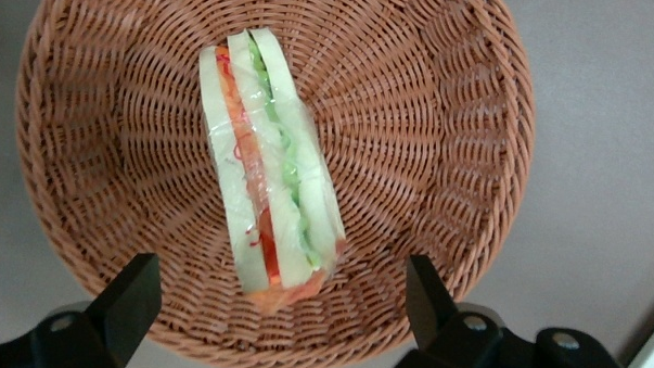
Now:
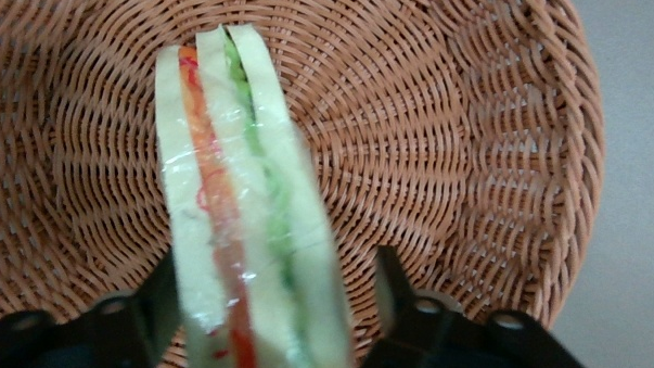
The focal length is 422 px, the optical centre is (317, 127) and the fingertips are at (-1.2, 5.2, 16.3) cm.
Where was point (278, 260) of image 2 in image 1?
[289, 186]
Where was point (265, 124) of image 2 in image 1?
[279, 100]
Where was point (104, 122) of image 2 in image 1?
[159, 106]
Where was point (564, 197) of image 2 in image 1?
[506, 146]
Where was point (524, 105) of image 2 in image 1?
[477, 79]
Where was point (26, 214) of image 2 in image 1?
[104, 179]
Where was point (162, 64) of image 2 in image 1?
[203, 60]
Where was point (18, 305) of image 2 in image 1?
[105, 244]
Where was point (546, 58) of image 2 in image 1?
[487, 43]
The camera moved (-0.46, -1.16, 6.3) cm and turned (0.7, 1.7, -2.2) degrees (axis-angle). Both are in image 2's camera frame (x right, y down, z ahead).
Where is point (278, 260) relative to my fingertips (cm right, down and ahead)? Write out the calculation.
In image 1: (289, 186)
Lens distortion: small
With the camera's turn undone = (289, 186) rotated by (-0.7, -1.7, 2.2) degrees = (274, 190)
Disparity in y = 190 - 260 = -70 px
Pixels from centre = 190 - 127 = 63 px
Depth = (focal length × move down - pixels from centre × move ahead) / disparity = (422 × (-1.16) - 63 × 6.3) / (-70) = (-489.52 - 396.9) / (-70) = -886.42 / (-70) = 12.7 cm
Right of the camera = (x - centre x) × depth / focal length = (278 - 317) × 12.7 / 422 = -1.2 cm
Down from the camera = (y - centre y) × depth / focal length = (260 - 127) × 12.7 / 422 = 4.0 cm
From the fingertips = (right, down, depth) - fingertips = (-1.2, 4.0, 12.7) - (-1.2, 5.2, 16.3) = (0.0, -1.2, -3.6) cm
Between the fingers? maybe
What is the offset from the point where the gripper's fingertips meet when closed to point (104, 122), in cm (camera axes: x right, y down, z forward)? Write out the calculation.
In image 1: (159, 106)
Lens distortion: small
With the camera's turn undone = (159, 106) rotated by (-0.7, -1.7, 2.2) degrees = (146, 105)
Disparity in x = 146 - 104 = 42 px
Pixels from centre = 146 - 317 = -171 px
Depth = (focal length × move right - pixels from centre × move ahead) / disparity = (422 × (-0.46) - (-171) × 6.3) / 42 = (-194.12 - (-1077.3)) / 42 = 883.18 / 42 = 21.0 cm
Right of the camera = (x - centre x) × depth / focal length = (104 - 317) × 21.0 / 422 = -10.6 cm
Down from the camera = (y - centre y) × depth / focal length = (122 - 127) × 21.0 / 422 = -0.2 cm
From the fingertips = (right, down, depth) - fingertips = (-10.6, -0.2, 21.0) - (-1.2, 5.2, 16.3) = (-9.4, -5.4, 4.7) cm
Between the fingers? no
